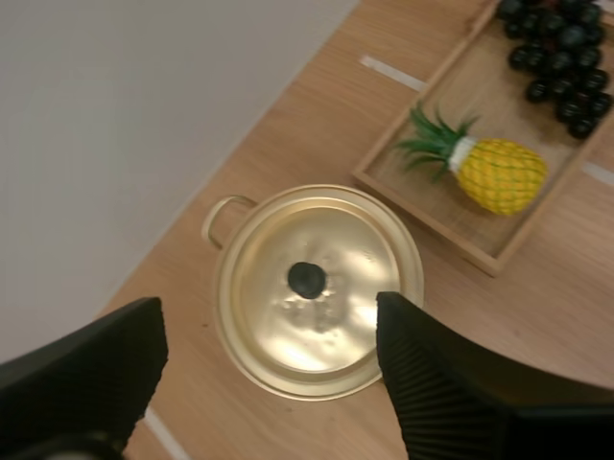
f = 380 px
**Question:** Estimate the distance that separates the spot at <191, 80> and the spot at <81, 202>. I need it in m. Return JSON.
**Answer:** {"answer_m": 0.151}

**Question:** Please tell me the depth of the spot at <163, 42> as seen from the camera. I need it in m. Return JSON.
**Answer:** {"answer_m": 0.307}

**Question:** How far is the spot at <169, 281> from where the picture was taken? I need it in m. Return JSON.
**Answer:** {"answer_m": 0.418}

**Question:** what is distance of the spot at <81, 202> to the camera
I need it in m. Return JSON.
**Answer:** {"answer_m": 0.333}

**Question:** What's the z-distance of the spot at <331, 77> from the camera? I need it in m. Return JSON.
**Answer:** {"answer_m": 0.441}

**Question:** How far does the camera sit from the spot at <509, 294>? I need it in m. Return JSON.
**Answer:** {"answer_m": 0.323}

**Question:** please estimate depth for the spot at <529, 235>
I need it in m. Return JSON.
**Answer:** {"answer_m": 0.333}

